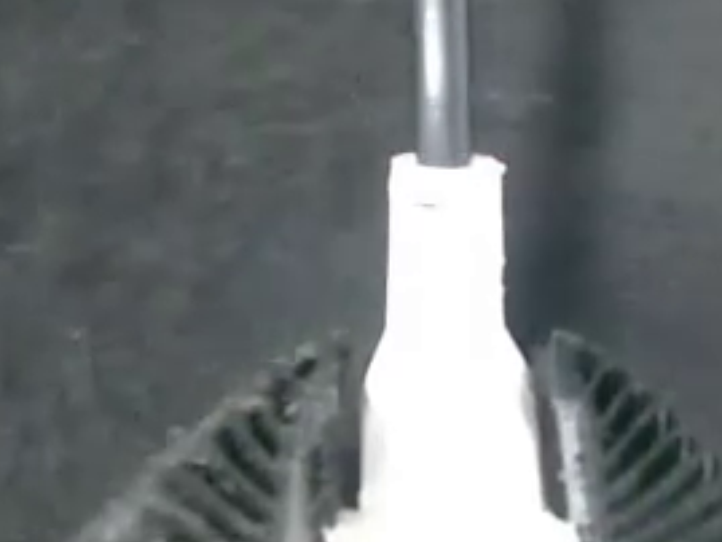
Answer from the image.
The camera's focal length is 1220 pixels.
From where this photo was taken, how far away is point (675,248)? 12.8 cm
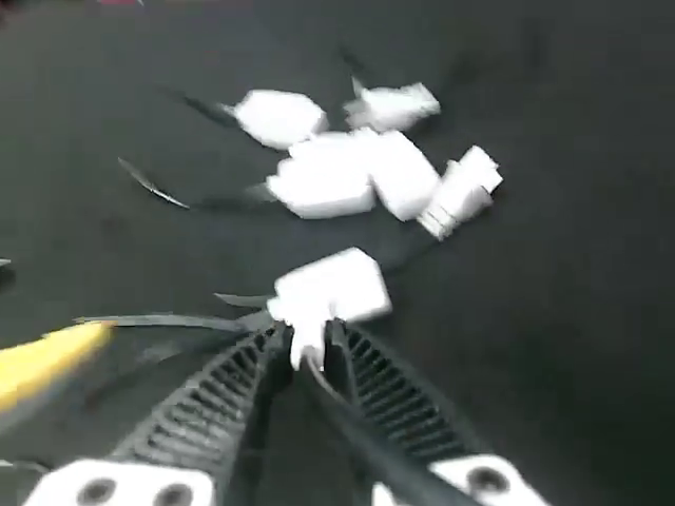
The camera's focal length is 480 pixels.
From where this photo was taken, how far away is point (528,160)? 26.7 cm
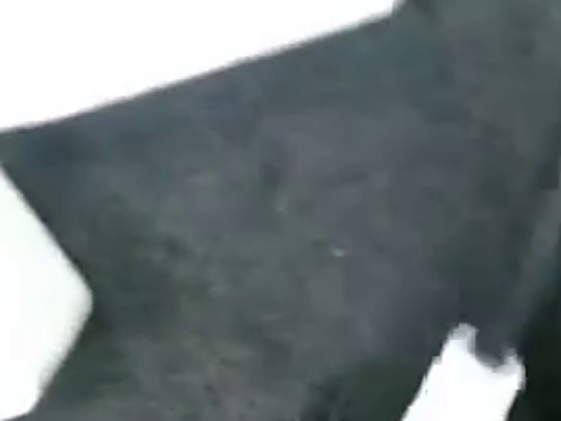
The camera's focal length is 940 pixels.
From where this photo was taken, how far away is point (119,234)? 10.9 cm
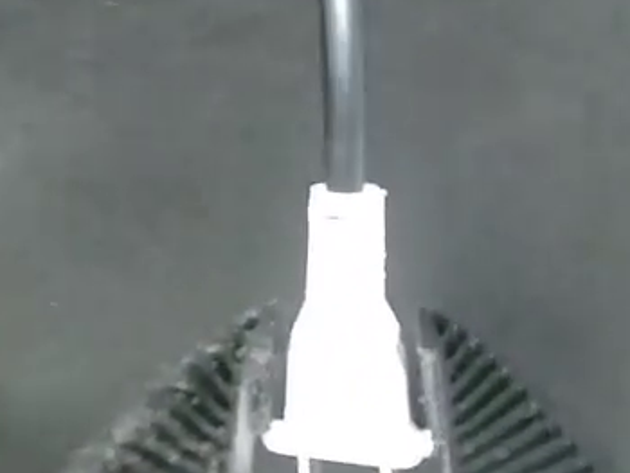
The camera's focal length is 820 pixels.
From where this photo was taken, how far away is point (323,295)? 12.5 cm
